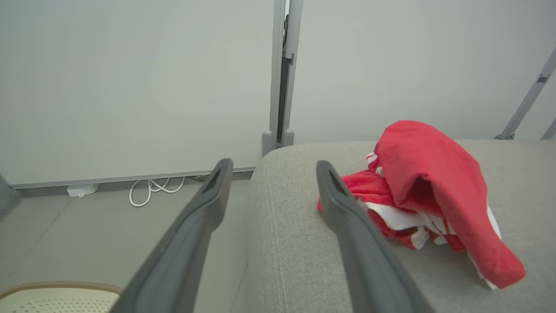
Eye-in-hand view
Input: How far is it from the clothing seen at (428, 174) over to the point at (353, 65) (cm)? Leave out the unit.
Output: 59.0
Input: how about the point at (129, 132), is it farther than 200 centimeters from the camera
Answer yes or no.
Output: no
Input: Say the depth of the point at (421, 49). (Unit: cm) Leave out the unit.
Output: 67.2
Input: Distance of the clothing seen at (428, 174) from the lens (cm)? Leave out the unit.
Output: 18.9
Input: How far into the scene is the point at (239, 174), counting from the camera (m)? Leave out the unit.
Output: 0.935
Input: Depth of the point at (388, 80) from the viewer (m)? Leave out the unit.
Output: 0.723
